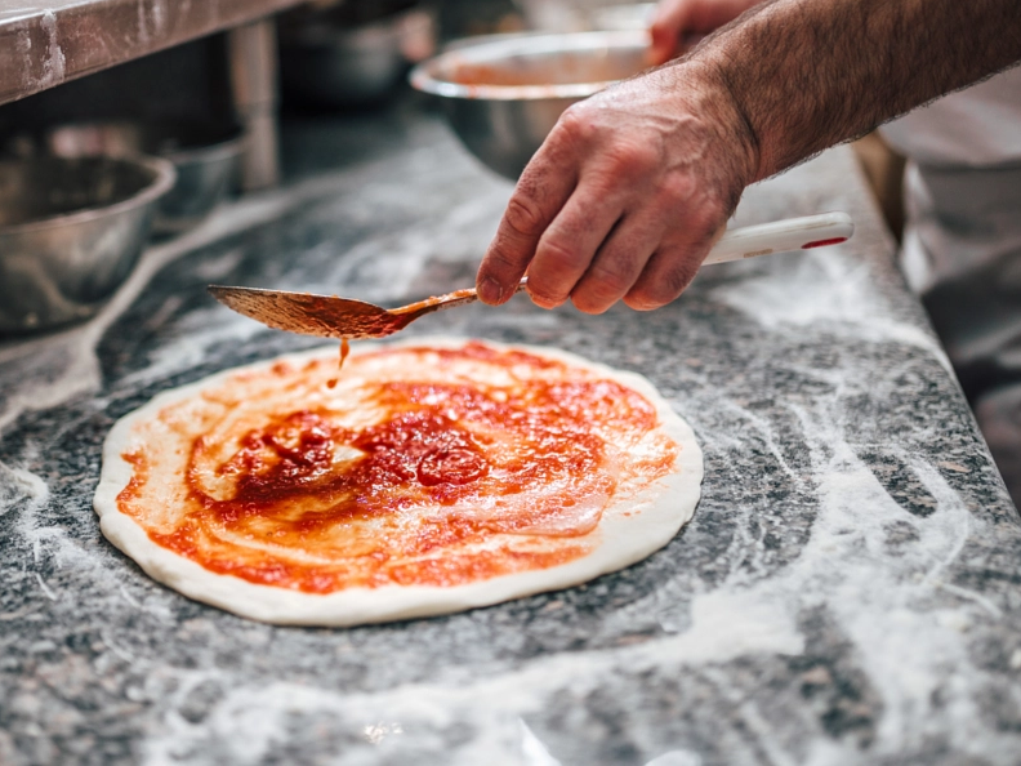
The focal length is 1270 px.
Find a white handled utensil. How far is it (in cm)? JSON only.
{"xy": [397, 317], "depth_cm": 63.7}
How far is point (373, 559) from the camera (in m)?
0.54
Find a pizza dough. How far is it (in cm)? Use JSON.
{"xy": [395, 481], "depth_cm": 59.7}
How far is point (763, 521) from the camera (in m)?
0.55
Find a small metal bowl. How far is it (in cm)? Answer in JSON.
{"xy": [5, 236], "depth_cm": 67.4}
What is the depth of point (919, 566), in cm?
52.1
